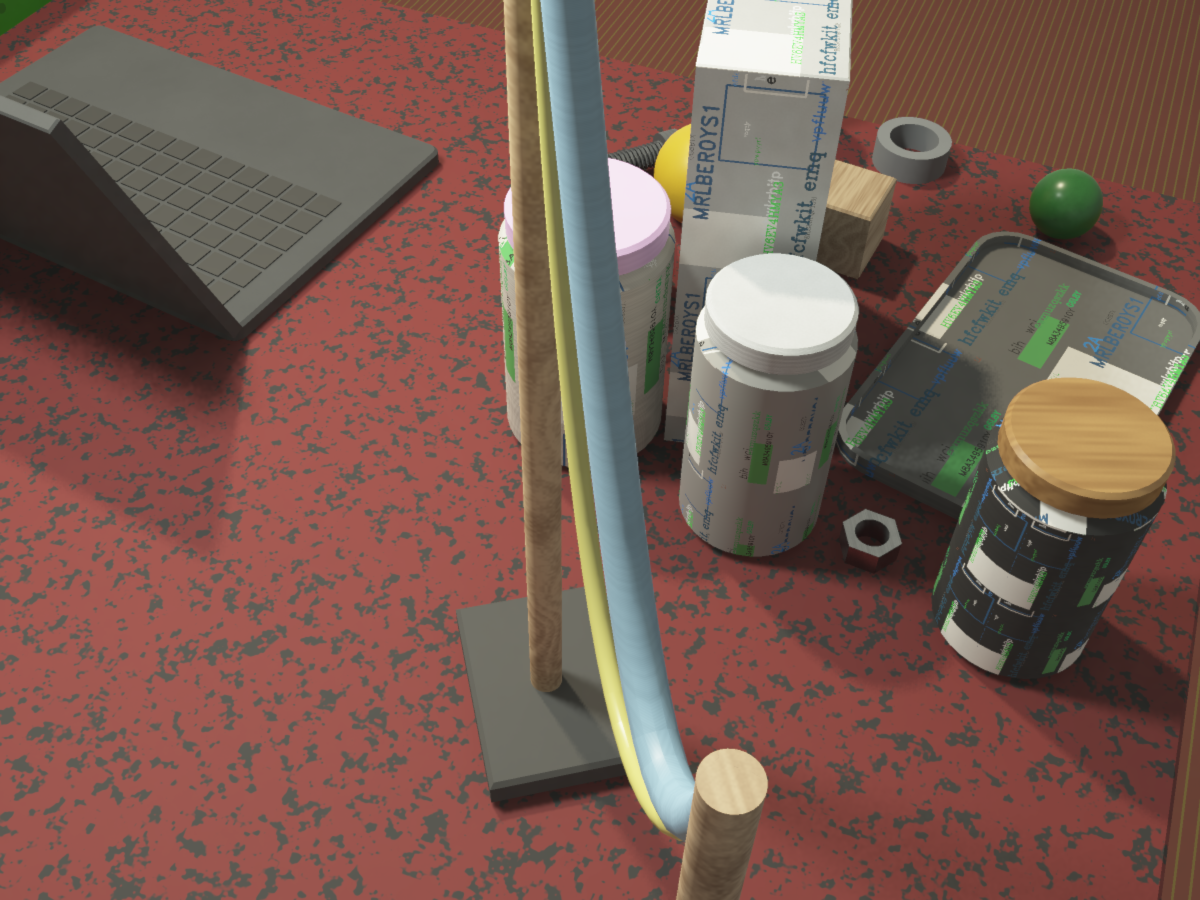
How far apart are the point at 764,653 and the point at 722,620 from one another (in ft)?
0.084

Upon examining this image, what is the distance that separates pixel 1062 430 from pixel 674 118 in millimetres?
450

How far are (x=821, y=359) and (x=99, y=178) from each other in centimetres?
33.2

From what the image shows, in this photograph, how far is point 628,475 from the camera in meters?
0.300

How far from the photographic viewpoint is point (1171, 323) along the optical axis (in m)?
0.733

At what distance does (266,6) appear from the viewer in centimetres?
95.8

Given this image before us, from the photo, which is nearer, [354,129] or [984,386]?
[984,386]

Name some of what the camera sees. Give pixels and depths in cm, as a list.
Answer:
- nut (874,530): 62.2 cm
- laptop (192,174): 79.3 cm

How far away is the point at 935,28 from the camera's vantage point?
8.926 feet

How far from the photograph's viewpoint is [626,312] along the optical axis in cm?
57.2

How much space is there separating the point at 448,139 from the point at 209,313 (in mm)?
241

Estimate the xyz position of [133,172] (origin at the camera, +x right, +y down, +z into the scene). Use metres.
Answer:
(-0.294, -0.175, 0.795)

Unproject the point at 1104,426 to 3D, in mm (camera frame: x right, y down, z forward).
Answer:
(200, -9, 500)

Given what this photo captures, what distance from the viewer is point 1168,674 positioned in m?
0.577

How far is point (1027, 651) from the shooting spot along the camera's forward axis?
55.1 cm

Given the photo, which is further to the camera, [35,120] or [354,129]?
[354,129]

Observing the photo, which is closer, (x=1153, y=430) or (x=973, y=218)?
(x=1153, y=430)

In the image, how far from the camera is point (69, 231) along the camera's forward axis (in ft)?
2.196
